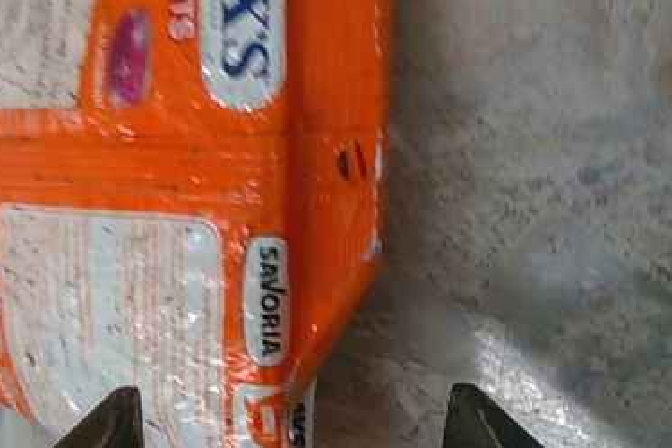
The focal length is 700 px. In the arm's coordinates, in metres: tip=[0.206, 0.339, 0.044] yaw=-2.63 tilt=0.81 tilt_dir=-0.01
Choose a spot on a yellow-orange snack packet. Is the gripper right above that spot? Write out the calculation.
Yellow-orange snack packet: at (149, 58)
Where the gripper would land: (427, 358)
Error right in the picture ≈ -0.043 m
Error up in the picture ≈ 0.052 m
Picture right, in the arm's axes = (cos(yaw), sin(yaw)) = (cos(-2.63), sin(-2.63)) = (-0.872, -0.490)
Picture up, in the arm's axes = (-sin(yaw), cos(yaw)) = (0.490, -0.872)
Move = error right × picture right + error up × picture up = -0.043 × (-0.872, -0.490) + 0.052 × (0.490, -0.872) = (0.063, -0.024) m
Goal = tip + move = (0.206, 0.339) + (0.063, -0.024) = (0.269, 0.315) m
Length of the move = √(0.063² + (-0.024)²) = 0.067 m
Lined up (within 0.02 m)? 0.067 ≥ 0.02, so no
